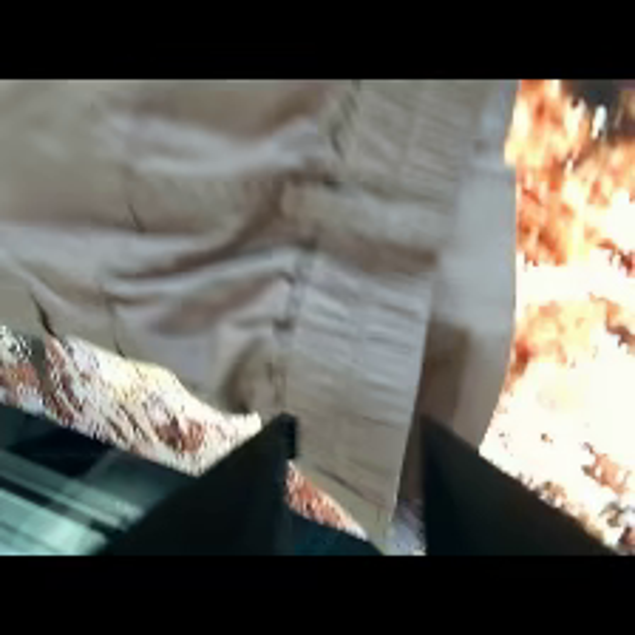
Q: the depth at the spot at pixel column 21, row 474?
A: 408 mm.
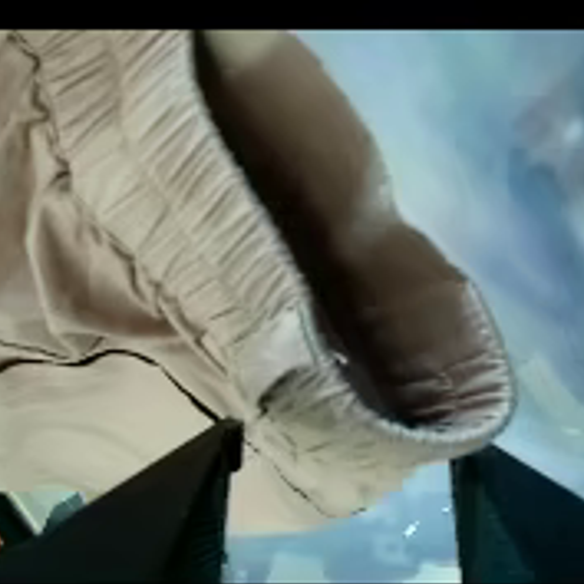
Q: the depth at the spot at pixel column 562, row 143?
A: 119 mm.
